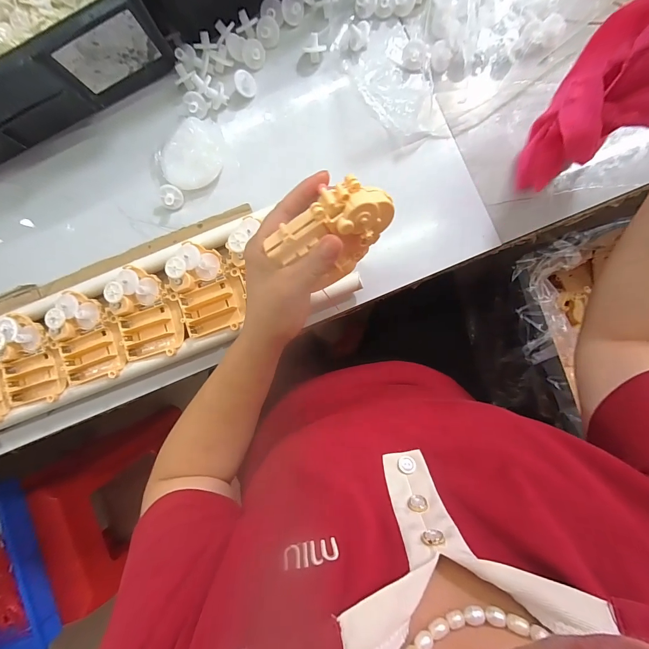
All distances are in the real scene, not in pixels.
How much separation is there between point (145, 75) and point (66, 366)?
1.147ft

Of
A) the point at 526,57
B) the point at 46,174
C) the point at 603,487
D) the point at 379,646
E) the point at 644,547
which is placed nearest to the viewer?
the point at 379,646

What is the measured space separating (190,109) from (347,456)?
0.413 m

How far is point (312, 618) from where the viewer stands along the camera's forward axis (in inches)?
6.82

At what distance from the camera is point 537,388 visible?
52.2 cm

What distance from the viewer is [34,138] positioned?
1.368 feet

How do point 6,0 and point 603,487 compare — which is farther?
point 6,0

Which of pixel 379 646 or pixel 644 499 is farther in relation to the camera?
pixel 644 499

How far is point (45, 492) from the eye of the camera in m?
0.765

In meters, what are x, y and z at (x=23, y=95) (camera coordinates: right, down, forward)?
(-0.304, -0.231, 0.343)

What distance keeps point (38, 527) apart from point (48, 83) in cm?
85.6

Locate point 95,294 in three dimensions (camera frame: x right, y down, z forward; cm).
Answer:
(-26.2, -3.4, 38.8)

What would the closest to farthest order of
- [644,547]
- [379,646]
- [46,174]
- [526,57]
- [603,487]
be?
[379,646]
[644,547]
[603,487]
[526,57]
[46,174]

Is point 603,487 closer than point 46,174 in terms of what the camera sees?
Yes

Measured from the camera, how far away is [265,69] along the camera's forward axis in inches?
16.01

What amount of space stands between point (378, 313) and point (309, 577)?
494 mm

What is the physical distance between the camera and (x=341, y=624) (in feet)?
0.495

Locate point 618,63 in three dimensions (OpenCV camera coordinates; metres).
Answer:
(0.226, -0.201, 0.261)

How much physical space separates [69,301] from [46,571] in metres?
0.737

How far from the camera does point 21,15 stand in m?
0.407

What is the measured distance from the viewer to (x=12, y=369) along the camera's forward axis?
388 mm

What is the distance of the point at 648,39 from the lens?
0.790 ft

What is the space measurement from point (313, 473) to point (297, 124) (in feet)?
1.255
